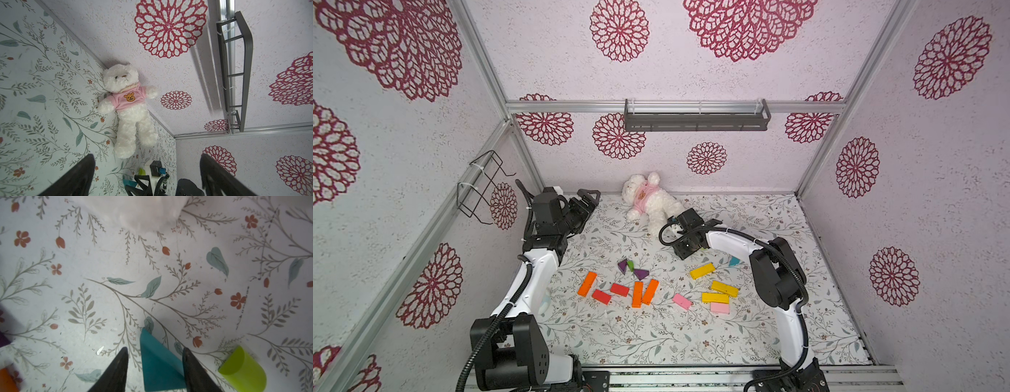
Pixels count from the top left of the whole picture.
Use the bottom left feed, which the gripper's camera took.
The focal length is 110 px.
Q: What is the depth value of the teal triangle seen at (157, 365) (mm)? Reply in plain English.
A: I'd estimate 91 mm.
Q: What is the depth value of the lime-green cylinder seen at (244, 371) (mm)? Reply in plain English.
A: I'd estimate 104 mm.
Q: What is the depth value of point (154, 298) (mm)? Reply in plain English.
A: I'd estimate 118 mm.
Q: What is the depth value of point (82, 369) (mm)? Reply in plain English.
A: I'd estimate 116 mm.
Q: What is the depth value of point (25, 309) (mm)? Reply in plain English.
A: I'd estimate 115 mm.
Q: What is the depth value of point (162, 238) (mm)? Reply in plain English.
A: I'd estimate 117 mm.
